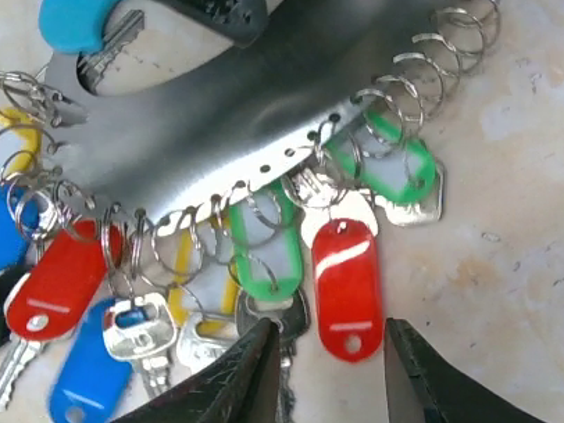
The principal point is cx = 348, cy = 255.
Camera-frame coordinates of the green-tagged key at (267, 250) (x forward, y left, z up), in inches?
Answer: [7.4, 1.1, 0.1]
